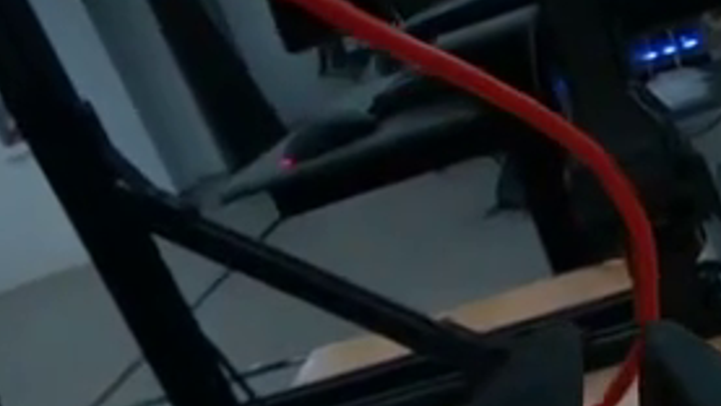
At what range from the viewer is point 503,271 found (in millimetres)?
2915

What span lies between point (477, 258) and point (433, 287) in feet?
0.677

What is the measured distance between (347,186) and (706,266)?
1.750 feet

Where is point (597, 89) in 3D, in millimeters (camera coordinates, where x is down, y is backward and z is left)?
(-71, -514, -149)

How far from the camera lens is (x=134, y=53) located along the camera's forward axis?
5920 millimetres

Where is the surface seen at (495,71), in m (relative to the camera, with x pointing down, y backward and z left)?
(-0.144, -0.921, -0.151)

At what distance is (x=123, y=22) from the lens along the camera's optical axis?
19.334ft

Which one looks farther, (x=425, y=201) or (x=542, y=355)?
(x=425, y=201)

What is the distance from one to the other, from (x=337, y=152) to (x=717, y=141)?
1921 millimetres

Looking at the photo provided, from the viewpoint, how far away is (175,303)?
0.644 meters

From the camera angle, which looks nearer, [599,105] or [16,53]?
[599,105]

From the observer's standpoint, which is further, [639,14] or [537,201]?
[537,201]

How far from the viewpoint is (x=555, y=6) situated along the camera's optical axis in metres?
0.503

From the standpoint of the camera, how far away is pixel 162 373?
0.651 m

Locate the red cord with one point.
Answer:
[644,266]

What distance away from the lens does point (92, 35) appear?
5816mm

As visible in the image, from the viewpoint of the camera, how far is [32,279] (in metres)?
5.224

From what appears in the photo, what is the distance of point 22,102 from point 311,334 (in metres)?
2.572
